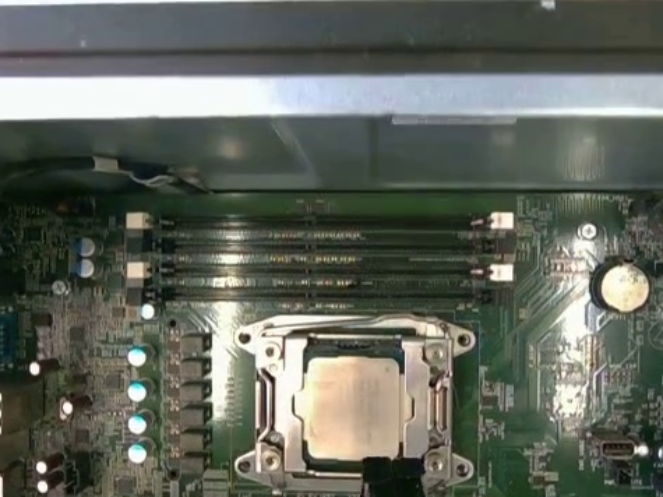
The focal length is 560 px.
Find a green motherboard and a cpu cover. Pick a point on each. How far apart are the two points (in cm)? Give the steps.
Green motherboard: pixel (540, 402), depth ≈ 23.6 cm
Cpu cover: pixel (440, 402), depth ≈ 23.1 cm
Offset in the image plane ≈ 4.4 cm
Depth offset = 23.6 − 23.1 = 0.5 cm
Total distance = √(offset in the image plane² + depth offset²) = √(4.4² + 0.5²) = 4.4 cm
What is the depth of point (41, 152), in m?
0.18
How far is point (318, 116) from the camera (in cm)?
9.1
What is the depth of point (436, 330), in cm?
23.5
